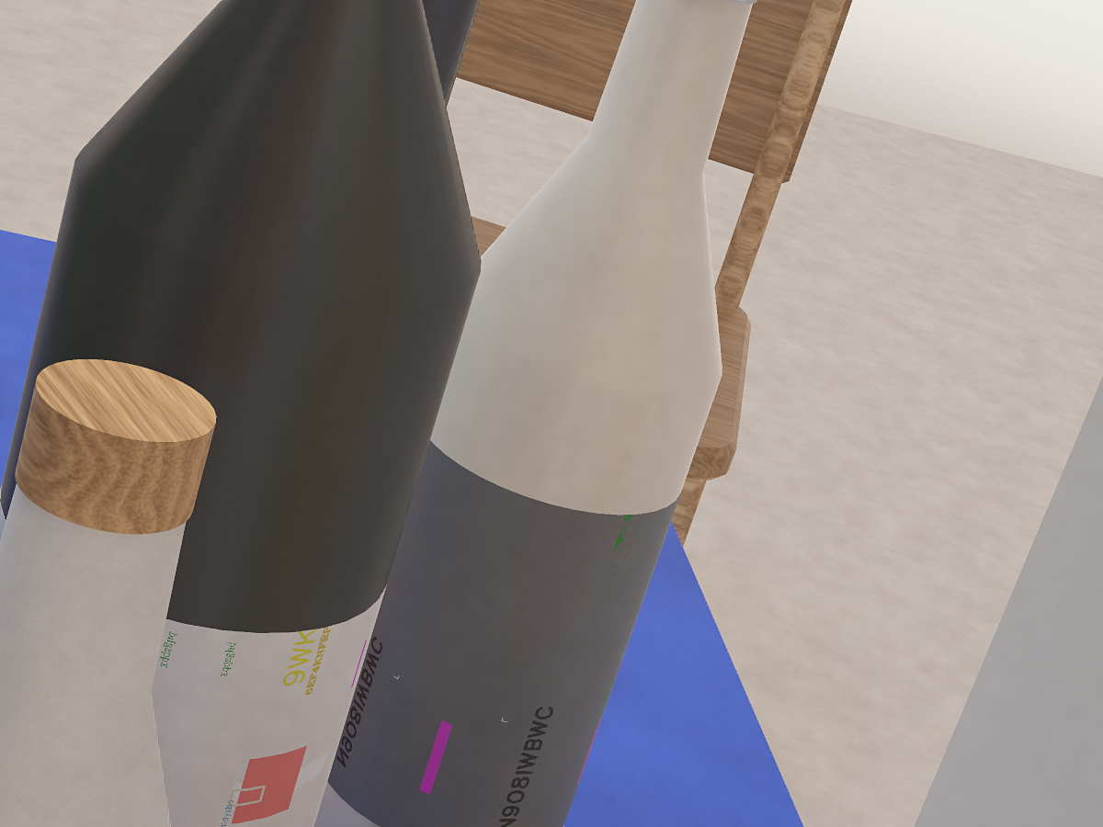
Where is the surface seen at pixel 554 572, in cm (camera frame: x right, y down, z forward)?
(0.1, 4.2, 59.5)

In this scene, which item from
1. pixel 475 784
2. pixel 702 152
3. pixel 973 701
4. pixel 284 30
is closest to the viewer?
pixel 284 30

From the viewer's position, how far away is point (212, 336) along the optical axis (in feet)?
1.449

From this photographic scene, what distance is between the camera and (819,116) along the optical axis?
17.223 ft

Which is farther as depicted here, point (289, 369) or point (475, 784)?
point (475, 784)

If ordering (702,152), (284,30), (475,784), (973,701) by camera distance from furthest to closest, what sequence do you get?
(973,701) > (475,784) > (702,152) > (284,30)

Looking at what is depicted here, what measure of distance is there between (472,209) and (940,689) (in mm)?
1470

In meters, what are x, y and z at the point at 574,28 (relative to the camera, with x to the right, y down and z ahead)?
(0.022, -0.359, 2.103)

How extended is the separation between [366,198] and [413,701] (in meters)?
0.209

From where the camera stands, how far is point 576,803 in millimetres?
749

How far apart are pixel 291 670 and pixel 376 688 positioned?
144 millimetres

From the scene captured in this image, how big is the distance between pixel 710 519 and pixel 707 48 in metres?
2.333

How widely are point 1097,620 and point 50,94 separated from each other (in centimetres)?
283.2

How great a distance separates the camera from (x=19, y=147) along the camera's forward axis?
340.7cm

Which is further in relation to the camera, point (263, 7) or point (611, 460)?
point (611, 460)

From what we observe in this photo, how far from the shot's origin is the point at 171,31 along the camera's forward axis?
425.9cm

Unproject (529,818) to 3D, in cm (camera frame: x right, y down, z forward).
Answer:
(-0.6, 11.4, 63.2)

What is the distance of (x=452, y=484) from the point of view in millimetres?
596

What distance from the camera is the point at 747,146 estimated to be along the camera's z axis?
83.51 inches

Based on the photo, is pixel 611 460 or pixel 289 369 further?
pixel 611 460

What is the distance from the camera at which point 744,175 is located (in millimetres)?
4536

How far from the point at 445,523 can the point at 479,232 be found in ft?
5.147

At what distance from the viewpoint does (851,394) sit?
3495mm
